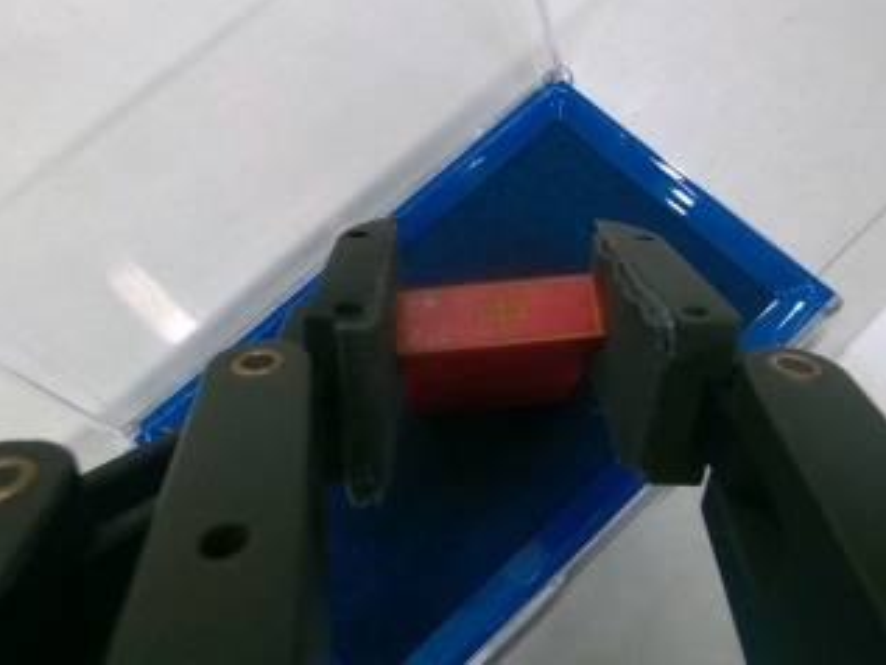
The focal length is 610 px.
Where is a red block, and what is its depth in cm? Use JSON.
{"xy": [498, 339], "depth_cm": 8.8}
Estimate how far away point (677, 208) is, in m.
0.139
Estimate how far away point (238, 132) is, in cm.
17.7
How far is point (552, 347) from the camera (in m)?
0.091
